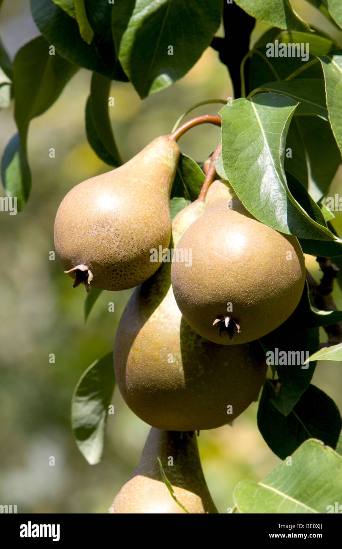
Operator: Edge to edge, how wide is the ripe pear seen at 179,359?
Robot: Approximately 7.6cm
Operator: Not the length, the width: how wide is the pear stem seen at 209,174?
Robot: Approximately 0.5cm
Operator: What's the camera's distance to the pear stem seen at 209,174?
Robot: Approximately 43.5cm
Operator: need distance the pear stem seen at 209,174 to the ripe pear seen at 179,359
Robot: Approximately 9.9cm
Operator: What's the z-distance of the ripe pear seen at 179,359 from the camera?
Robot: Approximately 39.8cm
